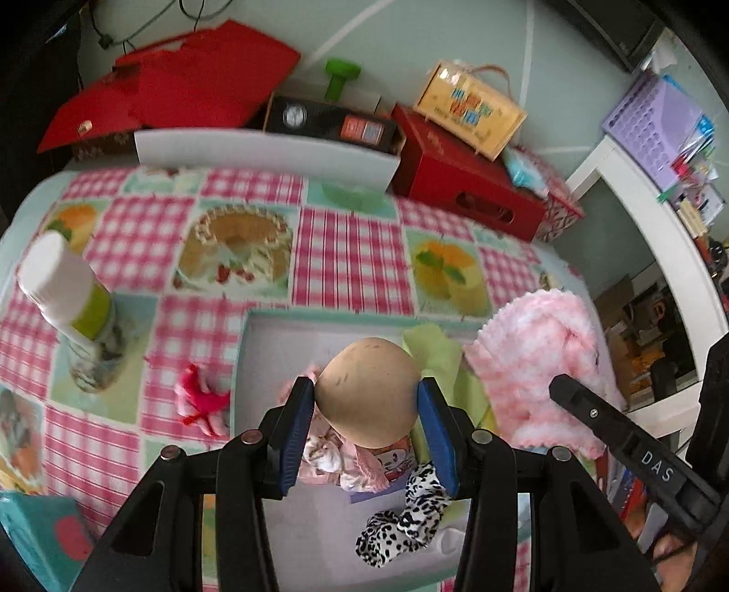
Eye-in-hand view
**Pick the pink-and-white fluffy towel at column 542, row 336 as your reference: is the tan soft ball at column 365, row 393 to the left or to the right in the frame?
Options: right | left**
left

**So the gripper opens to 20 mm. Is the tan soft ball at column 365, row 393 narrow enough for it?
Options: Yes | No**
No

